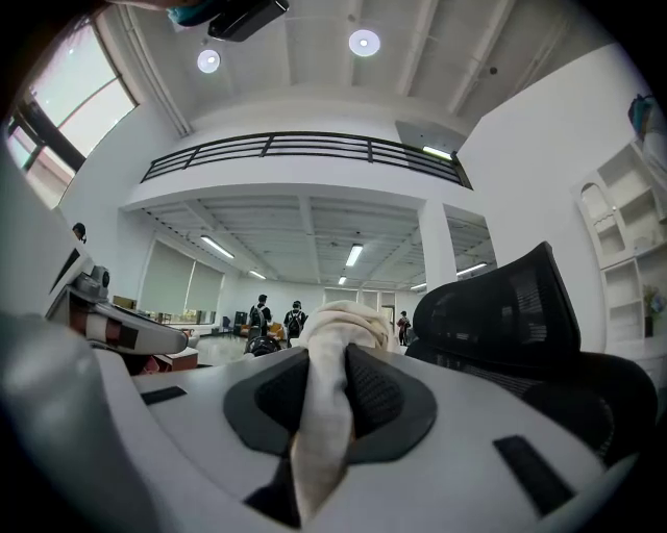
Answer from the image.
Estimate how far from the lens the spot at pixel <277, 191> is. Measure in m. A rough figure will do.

1.6

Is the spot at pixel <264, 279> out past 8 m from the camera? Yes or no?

No

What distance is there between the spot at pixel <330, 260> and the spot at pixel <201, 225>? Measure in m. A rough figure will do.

3.3

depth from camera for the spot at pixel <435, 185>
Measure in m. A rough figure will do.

1.7

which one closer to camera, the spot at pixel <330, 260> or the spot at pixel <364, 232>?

spot at pixel <364, 232>

